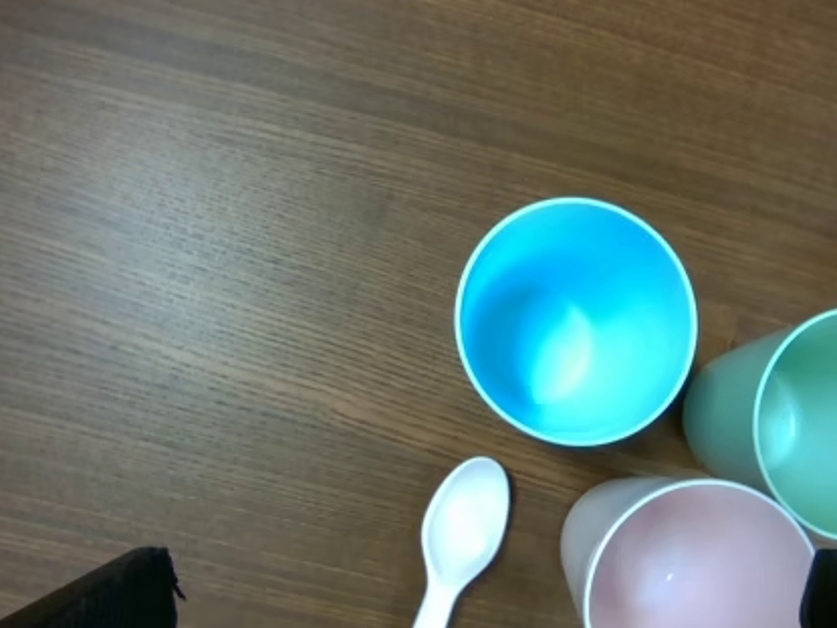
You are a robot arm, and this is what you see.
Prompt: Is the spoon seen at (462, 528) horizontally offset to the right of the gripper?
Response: Nope.

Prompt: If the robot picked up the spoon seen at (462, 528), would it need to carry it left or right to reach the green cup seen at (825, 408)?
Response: Right.

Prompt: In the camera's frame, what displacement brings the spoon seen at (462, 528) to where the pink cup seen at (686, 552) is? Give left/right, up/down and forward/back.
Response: Right 0.088 metres, then down 0.006 metres, then back 0.012 metres.

